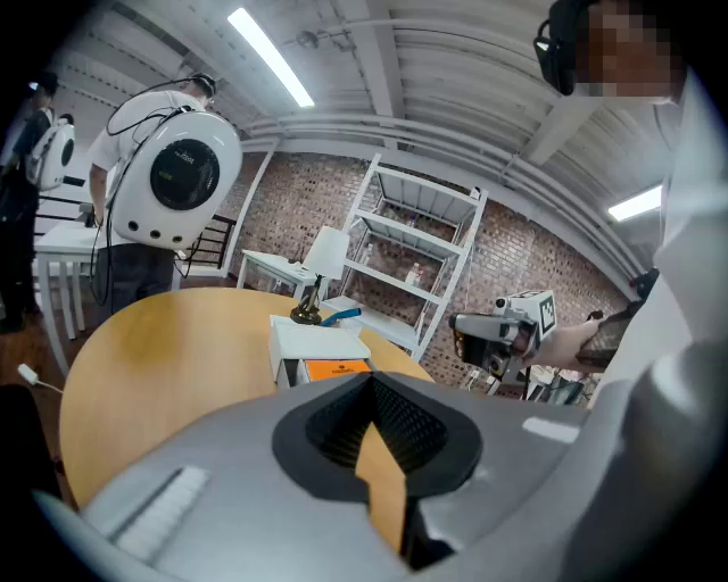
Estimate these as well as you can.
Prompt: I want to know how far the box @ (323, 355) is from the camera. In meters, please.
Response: 0.41

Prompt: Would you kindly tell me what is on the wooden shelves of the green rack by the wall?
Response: The rack is white, not green.

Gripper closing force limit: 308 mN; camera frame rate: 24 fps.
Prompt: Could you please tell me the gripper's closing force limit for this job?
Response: The gripper's closing force limit is 308 mN.

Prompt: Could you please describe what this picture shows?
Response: A gripper is held over a rounded wooden table with a lamp and a box on it, in a brick-walled room where people wearing white backpack-like devices stand nearby.

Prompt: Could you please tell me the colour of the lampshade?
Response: It's white.

